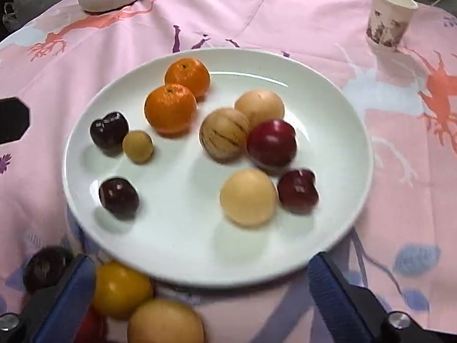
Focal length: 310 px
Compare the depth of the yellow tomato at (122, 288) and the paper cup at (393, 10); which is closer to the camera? the yellow tomato
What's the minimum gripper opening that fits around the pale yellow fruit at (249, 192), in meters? approx. 0.038m
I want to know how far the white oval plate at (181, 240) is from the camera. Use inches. approx. 8.6in
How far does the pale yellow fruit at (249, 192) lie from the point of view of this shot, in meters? approx. 0.204m
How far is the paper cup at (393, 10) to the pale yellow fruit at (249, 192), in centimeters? approx. 33.9cm
